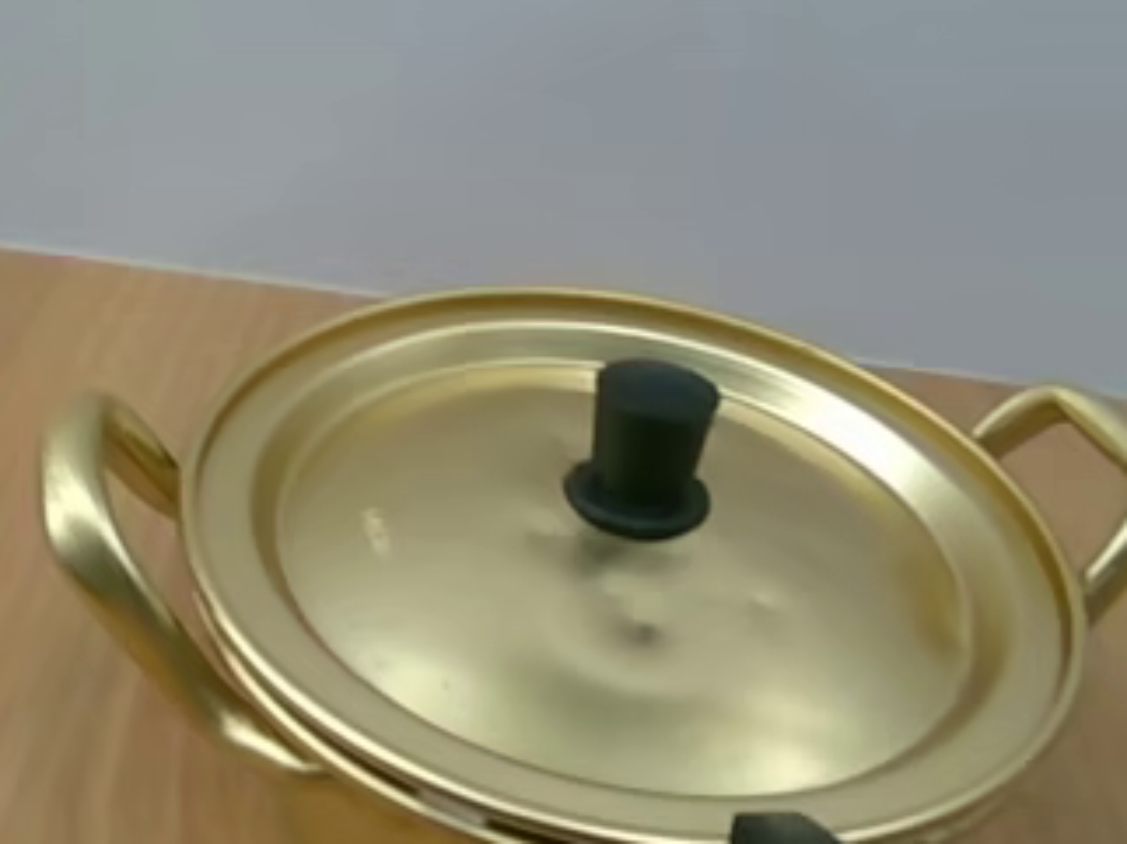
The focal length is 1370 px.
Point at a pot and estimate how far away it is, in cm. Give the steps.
Position in the image: (579, 579)
Edges: (52, 544), (1038, 753)
Size in the image = sqrt((1038 - 52)^2 + (753 - 544)^2) = 1008 px
True size ≈ 16.0 cm
Distance = focal length * true size / size in the image = 1370 * 16.0 / 1008 = 21.7 cm
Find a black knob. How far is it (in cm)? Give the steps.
Position in the image: (642, 492)
Edges: (623, 537), (678, 367)
Size in the image = sqrt((678 - 623)^2 + (537 - 367)^2) = 179 px
True size ≈ 3.2 cm
Distance = focal length * true size / size in the image = 1370 * 3.2 / 179 = 24.5 cm
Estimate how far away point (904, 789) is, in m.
0.21
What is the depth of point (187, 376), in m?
0.41
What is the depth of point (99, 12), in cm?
41.8
